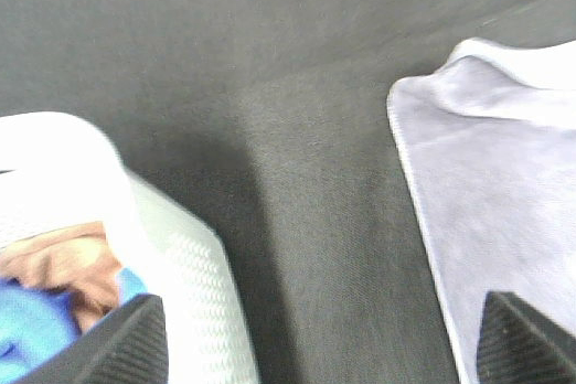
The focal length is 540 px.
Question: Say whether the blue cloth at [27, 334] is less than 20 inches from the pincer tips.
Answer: Yes

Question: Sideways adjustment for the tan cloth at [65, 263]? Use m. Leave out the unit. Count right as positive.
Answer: -0.185

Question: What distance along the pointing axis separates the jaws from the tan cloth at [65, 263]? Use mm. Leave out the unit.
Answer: 259

